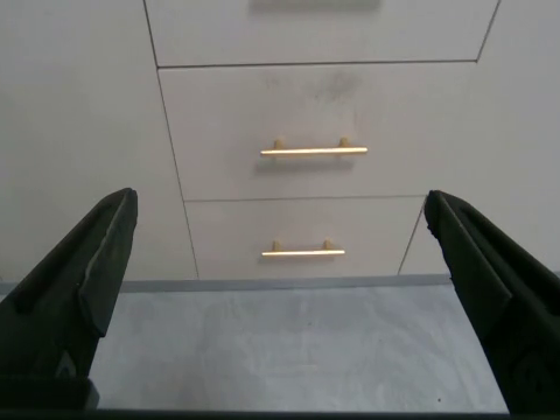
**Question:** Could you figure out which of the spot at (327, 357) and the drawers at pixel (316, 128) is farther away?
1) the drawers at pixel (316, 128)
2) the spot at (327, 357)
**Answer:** 2

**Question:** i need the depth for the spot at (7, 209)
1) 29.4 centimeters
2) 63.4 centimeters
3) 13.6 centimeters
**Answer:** 2

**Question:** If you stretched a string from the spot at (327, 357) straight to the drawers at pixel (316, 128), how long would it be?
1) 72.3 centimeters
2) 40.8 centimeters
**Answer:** 2

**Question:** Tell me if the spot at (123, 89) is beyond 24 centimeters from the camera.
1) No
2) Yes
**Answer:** 2

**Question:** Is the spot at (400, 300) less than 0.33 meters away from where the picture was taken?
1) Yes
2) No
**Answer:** 2

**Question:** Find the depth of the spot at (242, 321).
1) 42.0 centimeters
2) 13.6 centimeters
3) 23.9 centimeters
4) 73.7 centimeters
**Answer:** 4

